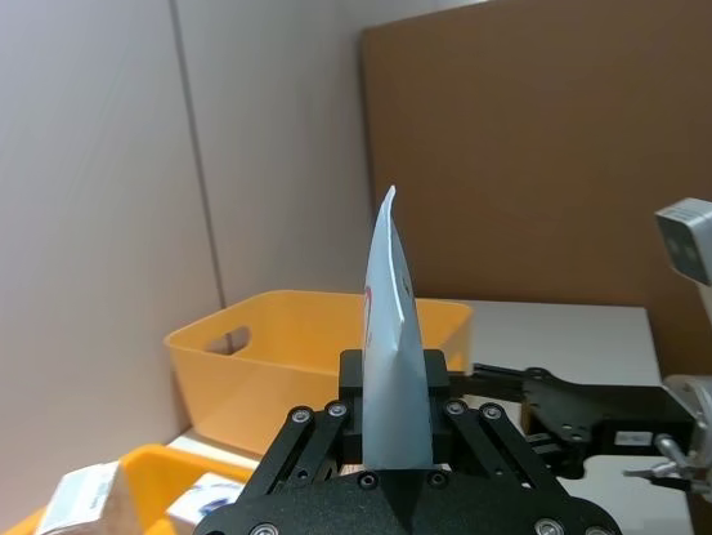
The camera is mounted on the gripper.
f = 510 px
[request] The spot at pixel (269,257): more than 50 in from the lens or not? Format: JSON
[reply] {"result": false}
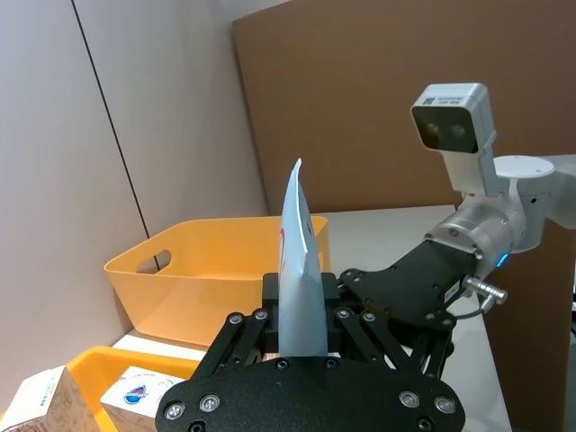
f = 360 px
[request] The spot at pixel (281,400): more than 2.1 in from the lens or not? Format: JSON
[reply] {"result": true}
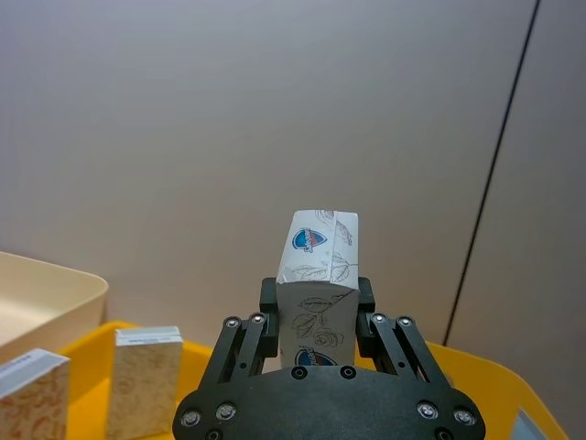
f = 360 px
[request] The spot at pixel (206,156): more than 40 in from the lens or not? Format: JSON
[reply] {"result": false}
